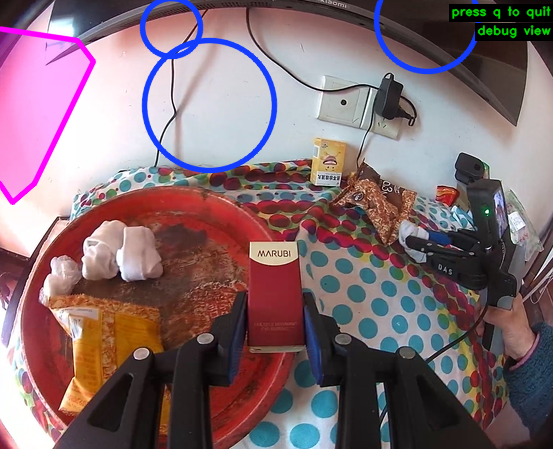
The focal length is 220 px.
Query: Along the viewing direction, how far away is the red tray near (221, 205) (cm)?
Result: Approximately 26.4 centimetres
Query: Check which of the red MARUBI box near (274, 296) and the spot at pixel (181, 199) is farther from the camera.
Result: The spot at pixel (181, 199)
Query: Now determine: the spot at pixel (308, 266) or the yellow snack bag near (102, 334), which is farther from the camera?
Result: The spot at pixel (308, 266)
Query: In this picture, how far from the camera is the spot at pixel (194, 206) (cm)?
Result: Approximately 27.9 centimetres
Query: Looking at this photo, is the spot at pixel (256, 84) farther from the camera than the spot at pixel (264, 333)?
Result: Yes
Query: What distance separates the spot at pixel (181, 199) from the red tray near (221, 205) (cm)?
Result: Approximately 6.5 centimetres
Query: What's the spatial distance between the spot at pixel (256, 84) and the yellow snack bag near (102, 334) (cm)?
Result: Approximately 38.1 centimetres
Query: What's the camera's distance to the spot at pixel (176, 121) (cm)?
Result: Approximately 33.5 centimetres
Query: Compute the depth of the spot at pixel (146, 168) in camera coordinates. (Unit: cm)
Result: Approximately 34.6 centimetres
